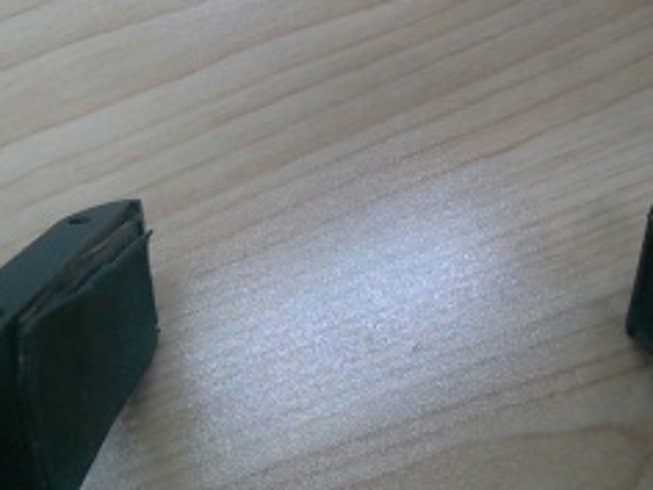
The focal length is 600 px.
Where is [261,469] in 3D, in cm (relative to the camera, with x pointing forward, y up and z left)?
(11.4, -4.3, 1.2)

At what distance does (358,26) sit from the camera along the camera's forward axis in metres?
0.16

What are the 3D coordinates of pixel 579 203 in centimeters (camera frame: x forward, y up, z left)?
(13.7, 1.0, -5.9)

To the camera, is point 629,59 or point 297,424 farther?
point 629,59

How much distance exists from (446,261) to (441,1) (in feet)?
0.26

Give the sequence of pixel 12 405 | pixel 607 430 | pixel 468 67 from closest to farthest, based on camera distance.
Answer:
pixel 12 405, pixel 607 430, pixel 468 67

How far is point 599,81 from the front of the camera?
0.15 meters

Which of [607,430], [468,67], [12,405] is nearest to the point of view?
[12,405]

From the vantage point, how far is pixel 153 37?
16.0 cm

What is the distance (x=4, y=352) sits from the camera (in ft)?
0.21

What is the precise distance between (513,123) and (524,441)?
76 millimetres

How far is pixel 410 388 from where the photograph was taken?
0.394 ft

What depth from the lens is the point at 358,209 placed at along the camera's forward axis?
13.7 centimetres

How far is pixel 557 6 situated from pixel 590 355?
0.10 metres

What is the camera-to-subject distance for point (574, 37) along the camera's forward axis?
158 millimetres

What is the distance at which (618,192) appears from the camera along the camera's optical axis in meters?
0.14

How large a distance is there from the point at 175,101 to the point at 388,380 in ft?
0.28

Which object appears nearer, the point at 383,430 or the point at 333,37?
the point at 383,430

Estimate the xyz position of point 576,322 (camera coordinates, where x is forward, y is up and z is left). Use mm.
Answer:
(125, -17, -53)

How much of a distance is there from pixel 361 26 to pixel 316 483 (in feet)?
0.37

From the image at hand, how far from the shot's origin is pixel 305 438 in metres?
0.12

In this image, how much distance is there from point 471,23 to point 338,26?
1.41 inches

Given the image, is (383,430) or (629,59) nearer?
(383,430)
